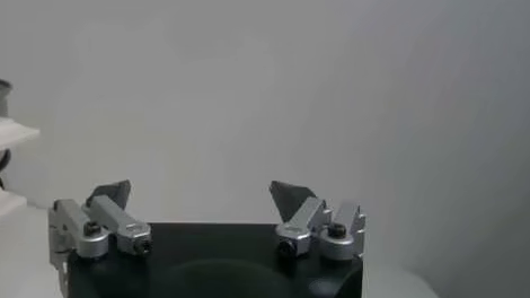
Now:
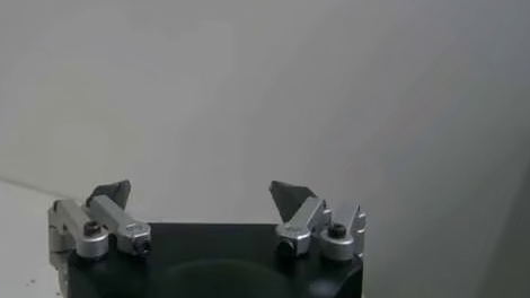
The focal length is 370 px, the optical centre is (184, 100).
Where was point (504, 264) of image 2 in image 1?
out of view
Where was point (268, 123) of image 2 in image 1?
[322, 133]
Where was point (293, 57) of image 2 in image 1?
[340, 65]
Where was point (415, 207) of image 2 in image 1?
[486, 204]
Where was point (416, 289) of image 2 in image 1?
[500, 290]
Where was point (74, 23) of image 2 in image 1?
[123, 56]
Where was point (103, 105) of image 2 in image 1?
[158, 132]
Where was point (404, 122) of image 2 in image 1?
[463, 118]
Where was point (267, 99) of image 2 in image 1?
[318, 110]
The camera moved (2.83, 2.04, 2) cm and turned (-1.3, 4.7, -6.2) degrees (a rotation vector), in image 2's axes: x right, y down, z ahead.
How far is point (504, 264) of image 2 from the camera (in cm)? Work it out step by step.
Match in image 1: out of view, so can't triangulate
Depth by eye ≈ 47.3 cm
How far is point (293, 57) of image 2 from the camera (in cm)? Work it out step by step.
Match in image 1: (340, 65)
Lens distortion: small
Corrected for the turn = (340, 65) rotated by (1.3, -4.7, 6.2) degrees = (309, 73)
Shift in x = 309 - 293 = 16 px
Pixels from centre = 309 - 184 = 125 px
Depth = (focal length * move right - pixels from centre * move ahead) / shift = (370 * 2.83 - 125 * 2) / 16 = (1047.1 - 250) / 16 = 797.1 / 16 = 49.8 cm
